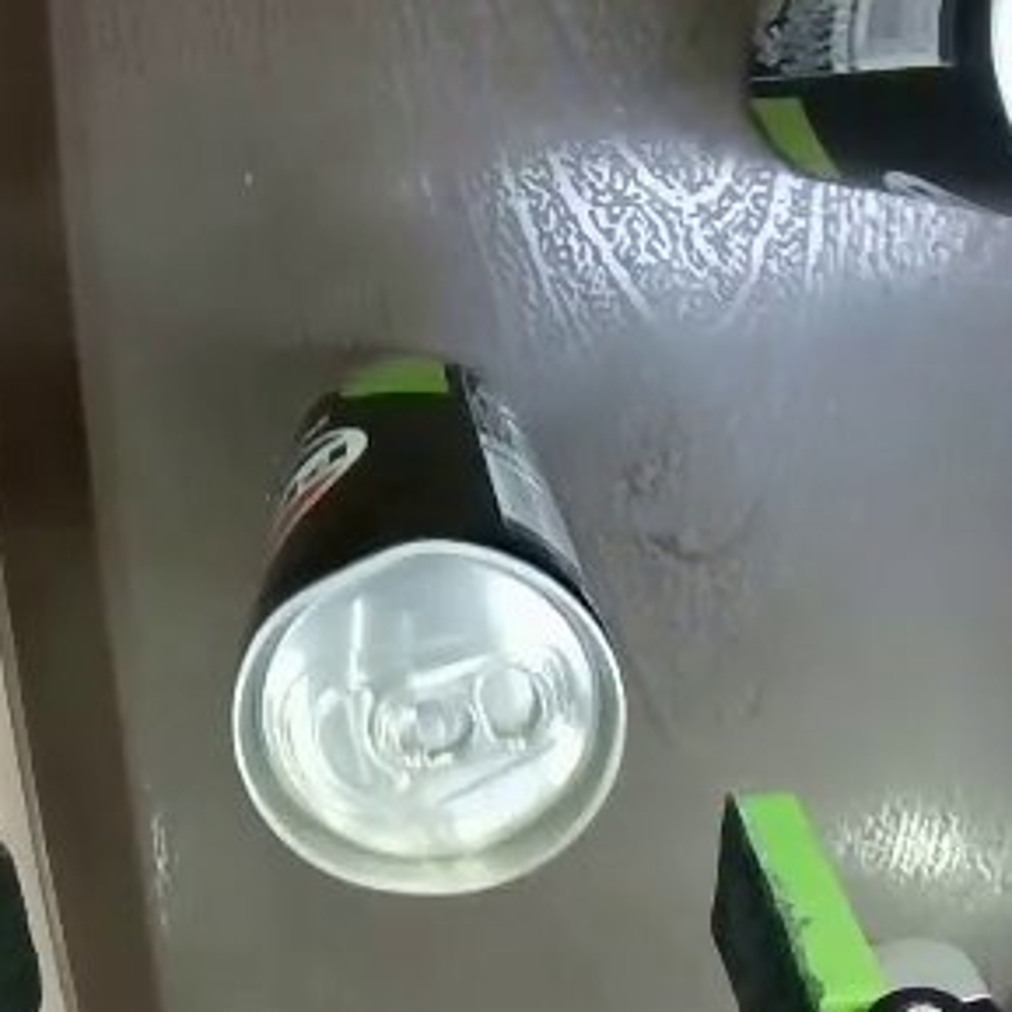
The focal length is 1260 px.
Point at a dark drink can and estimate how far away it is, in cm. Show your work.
Pixel: (432, 674)
Edge pixels: (261, 590), (619, 674)
Size in pixels = sqrt((619 - 261)^2 + (674 - 590)^2) = 368 px
Real size: about 4.8 cm
Distance = focal length * real size / size in pixels = 1260 * 4.8 / 368 = 16.4 cm
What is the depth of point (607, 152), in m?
0.254
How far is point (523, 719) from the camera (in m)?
0.165
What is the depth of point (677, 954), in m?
0.317
